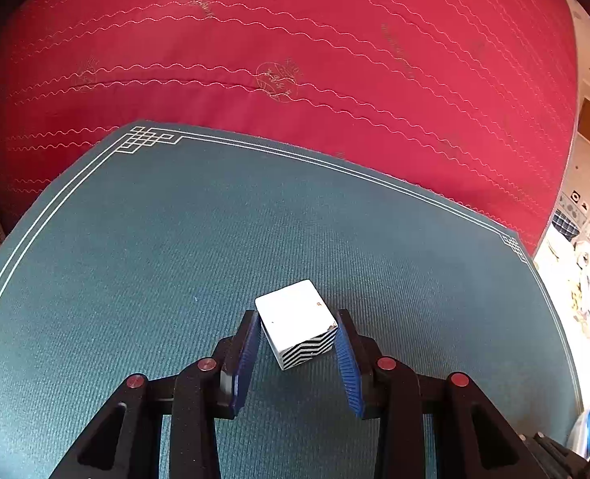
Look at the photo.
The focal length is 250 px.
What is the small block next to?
The small block is between my two gripper fingers, with one on either side of it.
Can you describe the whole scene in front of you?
My two dark gripper fingers are at a small white block with dark stripes on one side. Below it is a broad dark teal surface with thin white lines along its border. Behind that is a shiny red fabric with wavy stitching, and a few partly visible things are at the right edge.
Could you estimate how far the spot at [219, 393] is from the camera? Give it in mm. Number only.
65
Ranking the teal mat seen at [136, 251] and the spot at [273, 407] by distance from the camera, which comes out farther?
teal mat seen at [136, 251]
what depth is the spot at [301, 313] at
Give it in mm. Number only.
112
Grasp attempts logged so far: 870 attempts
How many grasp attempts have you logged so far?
I have logged 870 grasp attempts so far.
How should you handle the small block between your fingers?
I should grip it gently on opposite sides and keep it level so it doesn't twist or slip.
